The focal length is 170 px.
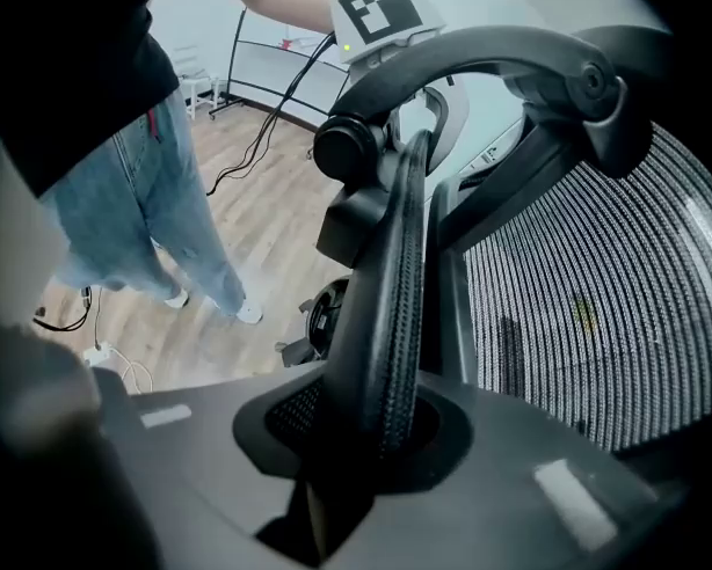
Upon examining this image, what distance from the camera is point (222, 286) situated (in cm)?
55.3

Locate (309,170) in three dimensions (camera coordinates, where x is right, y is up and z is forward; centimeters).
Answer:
(-42.5, 102.3, 137.5)

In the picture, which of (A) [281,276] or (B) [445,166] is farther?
(B) [445,166]

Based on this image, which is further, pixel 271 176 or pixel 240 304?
pixel 271 176

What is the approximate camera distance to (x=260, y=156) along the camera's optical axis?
118.5 centimetres

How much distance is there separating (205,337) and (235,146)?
1.56 metres

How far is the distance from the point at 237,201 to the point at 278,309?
31.87 inches

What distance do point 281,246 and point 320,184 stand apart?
28.53 inches

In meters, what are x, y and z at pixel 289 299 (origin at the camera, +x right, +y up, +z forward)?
(-0.391, -0.086, 0.992)

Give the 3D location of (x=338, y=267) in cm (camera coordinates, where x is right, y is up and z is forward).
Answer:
(-12.6, 12.6, 121.5)

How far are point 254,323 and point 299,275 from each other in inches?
15.53

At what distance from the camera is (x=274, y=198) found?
1136 mm

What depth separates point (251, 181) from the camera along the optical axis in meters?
1.08

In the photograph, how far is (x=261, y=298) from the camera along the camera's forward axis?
3.008 feet

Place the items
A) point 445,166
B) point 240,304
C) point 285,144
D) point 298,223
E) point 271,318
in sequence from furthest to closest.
point 445,166 > point 285,144 > point 298,223 > point 271,318 > point 240,304

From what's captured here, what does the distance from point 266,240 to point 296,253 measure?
0.691 ft

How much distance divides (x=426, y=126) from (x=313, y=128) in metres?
1.25

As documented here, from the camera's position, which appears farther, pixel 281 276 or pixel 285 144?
pixel 285 144

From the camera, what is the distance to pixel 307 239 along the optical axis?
1175 mm

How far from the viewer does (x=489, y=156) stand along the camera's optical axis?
4.249 ft

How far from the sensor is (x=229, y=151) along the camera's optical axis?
1063 millimetres

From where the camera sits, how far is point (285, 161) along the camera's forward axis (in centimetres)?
129.1

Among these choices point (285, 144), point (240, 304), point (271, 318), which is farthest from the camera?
point (285, 144)
